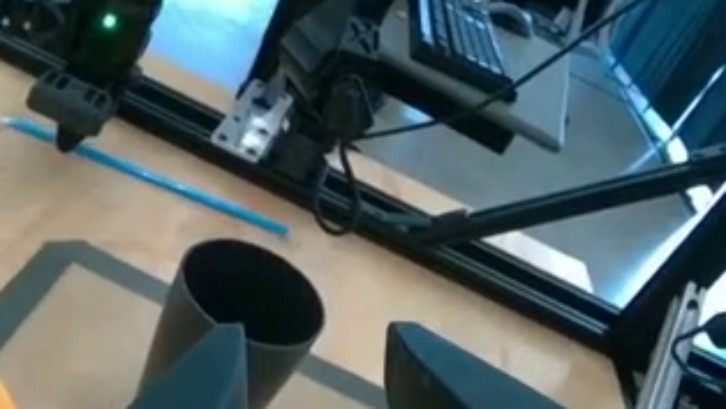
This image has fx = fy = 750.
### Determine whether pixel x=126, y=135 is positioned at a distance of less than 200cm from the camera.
yes

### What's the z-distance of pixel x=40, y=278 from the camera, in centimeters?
In this image, the depth of pixel x=40, y=278 is roughly 47.9cm.

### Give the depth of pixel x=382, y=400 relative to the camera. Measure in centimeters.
The camera is separated from pixel x=382, y=400 by 54.7cm.

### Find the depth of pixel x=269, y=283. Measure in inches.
Measured from the camera, pixel x=269, y=283 is 15.4in away.

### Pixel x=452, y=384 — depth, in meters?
In this image, the depth of pixel x=452, y=384 is roughly 0.085m.

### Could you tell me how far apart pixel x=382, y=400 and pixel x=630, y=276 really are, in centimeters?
The 3D distance between pixel x=382, y=400 and pixel x=630, y=276 comes to 265.4cm.

